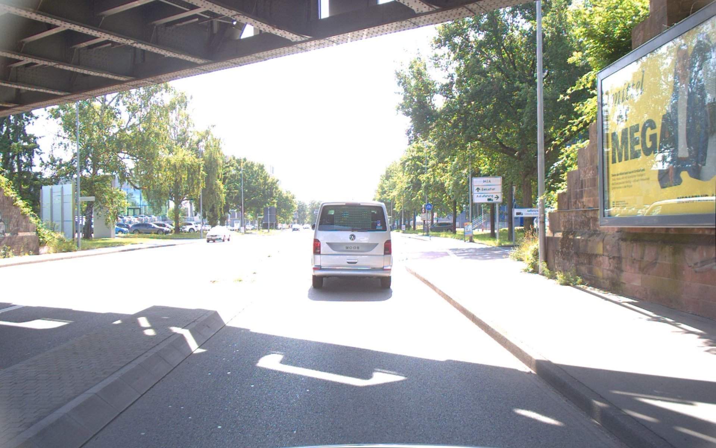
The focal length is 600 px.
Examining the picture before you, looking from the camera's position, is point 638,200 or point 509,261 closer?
point 638,200

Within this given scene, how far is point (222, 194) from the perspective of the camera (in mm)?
79973

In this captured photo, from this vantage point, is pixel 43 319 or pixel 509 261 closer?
pixel 43 319

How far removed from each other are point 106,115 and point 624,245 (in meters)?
47.9

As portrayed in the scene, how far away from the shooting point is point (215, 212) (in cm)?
7248

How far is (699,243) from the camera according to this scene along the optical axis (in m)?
8.66

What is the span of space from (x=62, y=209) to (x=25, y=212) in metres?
8.85

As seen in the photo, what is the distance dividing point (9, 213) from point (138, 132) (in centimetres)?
1994

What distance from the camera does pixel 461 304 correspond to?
10.6 m

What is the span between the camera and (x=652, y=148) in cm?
968

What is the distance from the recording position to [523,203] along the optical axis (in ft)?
116

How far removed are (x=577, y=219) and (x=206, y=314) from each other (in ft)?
27.8

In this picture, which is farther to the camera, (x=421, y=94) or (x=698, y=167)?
(x=421, y=94)

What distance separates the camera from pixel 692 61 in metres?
8.33

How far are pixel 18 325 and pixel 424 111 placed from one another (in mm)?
26904

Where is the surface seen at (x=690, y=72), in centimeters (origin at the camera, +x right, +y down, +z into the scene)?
(463, -200, 853)

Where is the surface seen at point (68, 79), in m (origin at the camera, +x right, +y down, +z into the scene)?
(-8.65, -3.92, 17.62)

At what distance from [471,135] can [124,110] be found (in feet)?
99.9

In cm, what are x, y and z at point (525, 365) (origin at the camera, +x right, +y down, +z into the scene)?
(176, 150, 656)

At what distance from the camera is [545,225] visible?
15516 millimetres

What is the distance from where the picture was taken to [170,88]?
16006 millimetres

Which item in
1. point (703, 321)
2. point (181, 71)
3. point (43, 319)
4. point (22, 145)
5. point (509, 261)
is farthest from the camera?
point (22, 145)

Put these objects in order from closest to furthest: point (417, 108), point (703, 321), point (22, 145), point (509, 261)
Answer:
1. point (703, 321)
2. point (509, 261)
3. point (417, 108)
4. point (22, 145)
